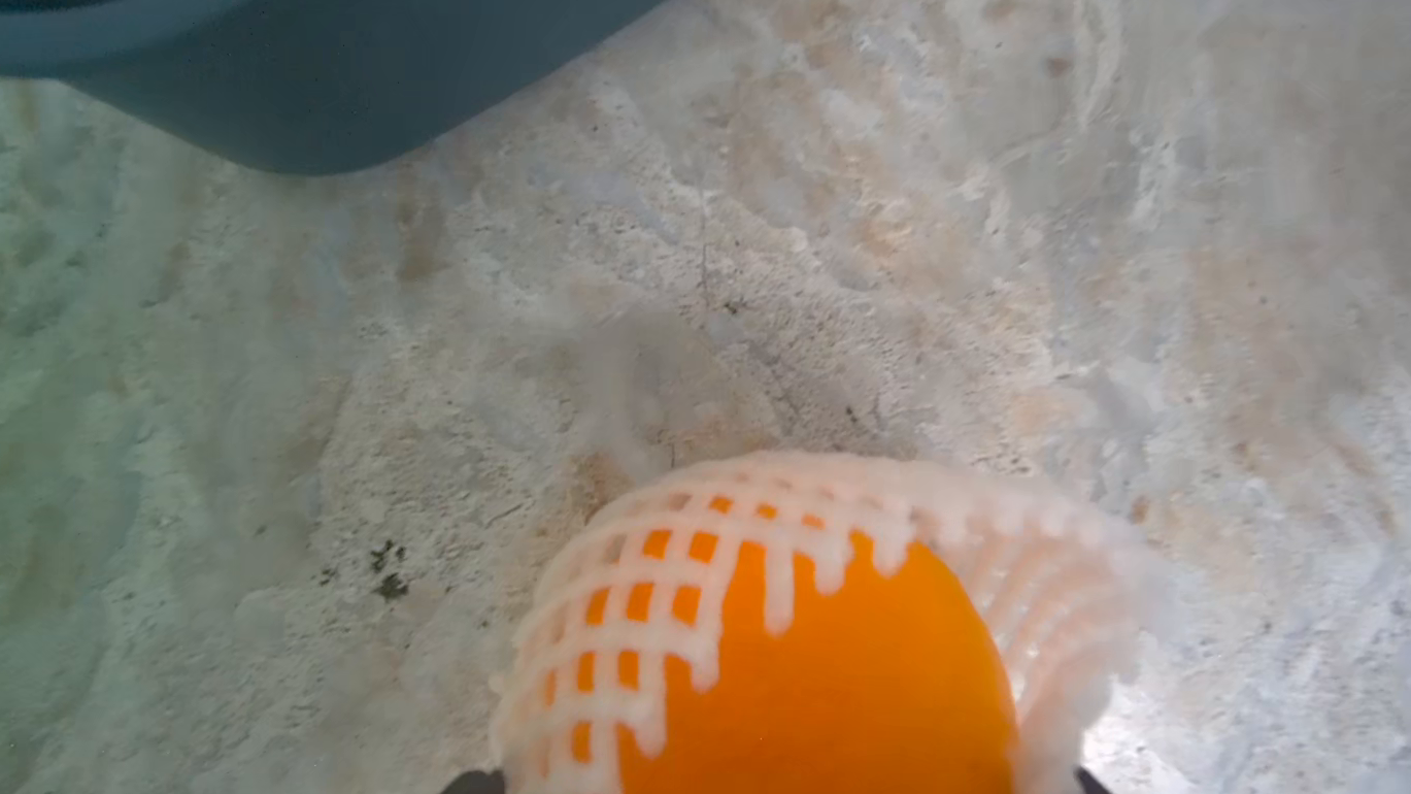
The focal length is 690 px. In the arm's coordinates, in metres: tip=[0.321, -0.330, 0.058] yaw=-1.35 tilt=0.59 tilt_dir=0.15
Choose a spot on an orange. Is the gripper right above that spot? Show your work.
Orange: pixel (806, 746)
Where the gripper would land: (779, 782)
Error right in the image ~ 0.003 m
Error up in the image ~ 0.009 m
Image right, in the arm's axes = (cos(yaw), sin(yaw)) = (cos(-1.35), sin(-1.35)) = (0.219, -0.976)
Image up, in the arm's axes = (-sin(yaw), cos(yaw)) = (0.976, 0.219)
Move = error right * image right + error up * image up = 0.003 * (0.219, -0.976) + 0.009 * (0.976, 0.219) = (0.009, -0.001) m
Target = tip + move = (0.321, -0.330) + (0.009, -0.001) = (0.330, -0.331) m
Length of the move = sqrt(0.009**2 + (-0.001)**2) = 0.009 m
Lined up (within 0.02 m)? 0.009 < 0.02, so yes
